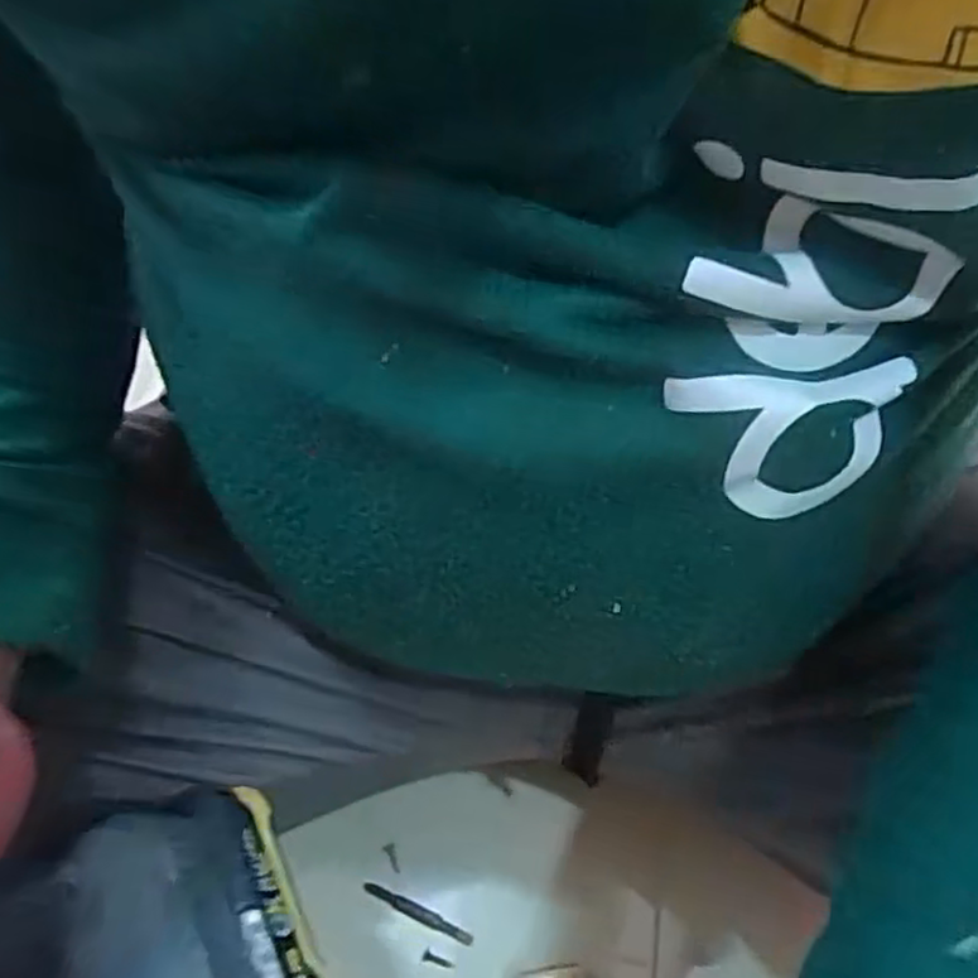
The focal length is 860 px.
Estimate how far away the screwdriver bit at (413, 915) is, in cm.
45.1
